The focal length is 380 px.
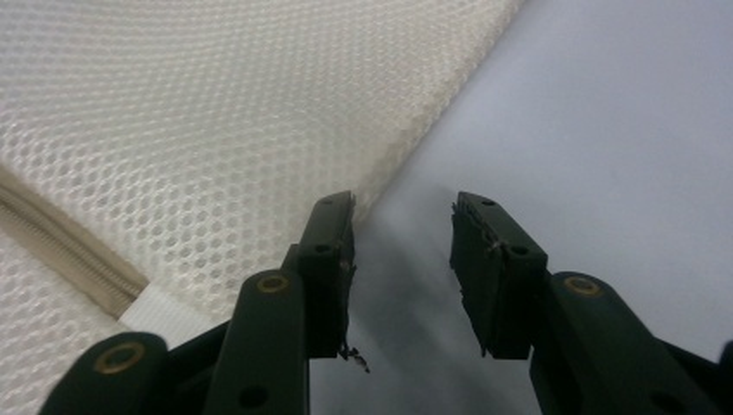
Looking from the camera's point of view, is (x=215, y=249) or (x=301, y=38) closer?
(x=215, y=249)

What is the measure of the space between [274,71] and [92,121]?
69mm

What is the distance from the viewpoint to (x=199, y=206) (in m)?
0.122

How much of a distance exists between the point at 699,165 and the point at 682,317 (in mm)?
61

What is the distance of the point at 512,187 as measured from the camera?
0.130 meters

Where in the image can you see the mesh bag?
(215, 111)

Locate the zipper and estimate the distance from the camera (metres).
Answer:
[70,241], 0.122 metres

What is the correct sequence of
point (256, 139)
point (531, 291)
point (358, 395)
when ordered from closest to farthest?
point (531, 291) → point (358, 395) → point (256, 139)

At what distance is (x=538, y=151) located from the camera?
13.6 cm

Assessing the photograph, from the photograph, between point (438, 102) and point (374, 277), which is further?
point (438, 102)

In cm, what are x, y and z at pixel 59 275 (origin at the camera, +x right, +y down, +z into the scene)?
(-9.7, 2.2, 11.8)

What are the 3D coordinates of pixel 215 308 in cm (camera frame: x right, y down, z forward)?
(-3.8, 2.6, 9.6)

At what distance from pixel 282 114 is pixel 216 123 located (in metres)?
0.024

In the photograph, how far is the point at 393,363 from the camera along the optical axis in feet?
0.366

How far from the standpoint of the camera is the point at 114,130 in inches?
5.32

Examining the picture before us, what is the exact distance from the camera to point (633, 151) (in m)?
0.141

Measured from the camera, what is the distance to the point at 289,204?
0.126 meters

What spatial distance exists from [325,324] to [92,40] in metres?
0.159

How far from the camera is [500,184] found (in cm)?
13.1
